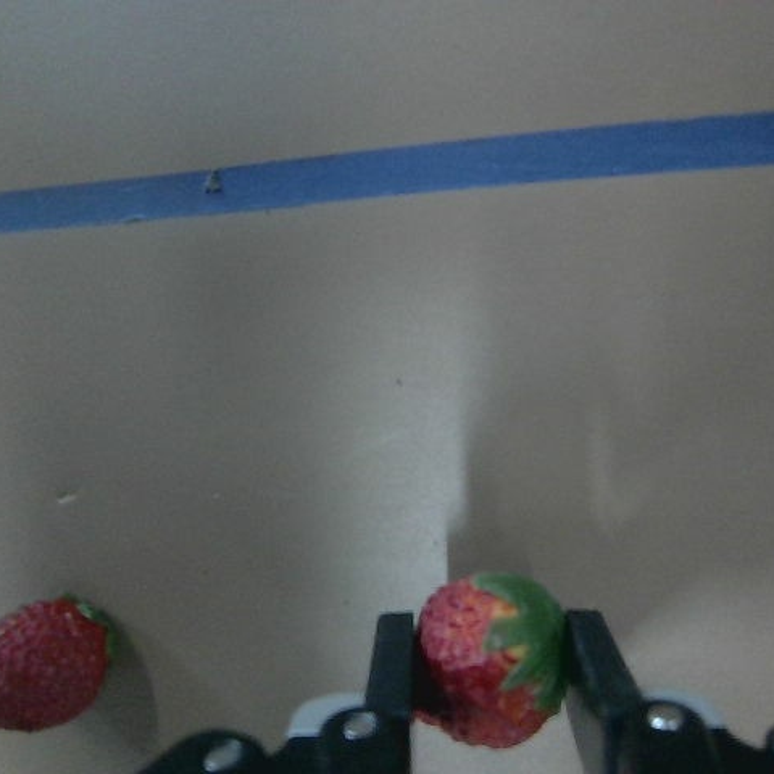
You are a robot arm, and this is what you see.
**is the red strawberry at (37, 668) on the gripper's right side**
no

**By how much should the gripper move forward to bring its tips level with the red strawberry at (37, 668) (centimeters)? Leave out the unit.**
1.1

